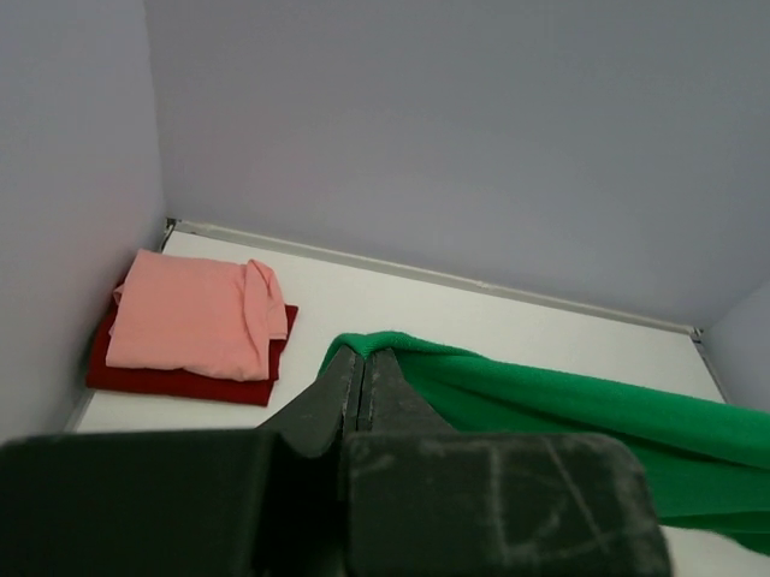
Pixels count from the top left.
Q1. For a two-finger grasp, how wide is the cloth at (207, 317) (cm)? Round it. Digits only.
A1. 23

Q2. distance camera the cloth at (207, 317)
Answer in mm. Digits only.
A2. 671

